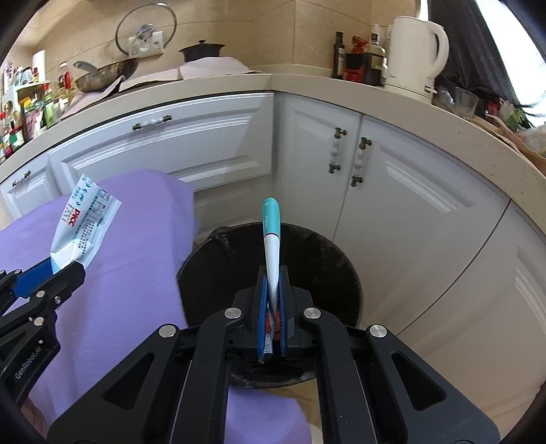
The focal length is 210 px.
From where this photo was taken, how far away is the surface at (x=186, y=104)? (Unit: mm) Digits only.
504

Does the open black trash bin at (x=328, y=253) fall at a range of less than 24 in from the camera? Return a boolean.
true

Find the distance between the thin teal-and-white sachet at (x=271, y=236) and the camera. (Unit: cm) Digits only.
12.6

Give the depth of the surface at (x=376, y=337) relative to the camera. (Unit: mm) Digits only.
61

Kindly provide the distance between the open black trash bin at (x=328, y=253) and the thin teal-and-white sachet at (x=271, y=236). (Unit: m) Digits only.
0.240

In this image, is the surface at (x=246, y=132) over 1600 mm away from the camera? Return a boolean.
false

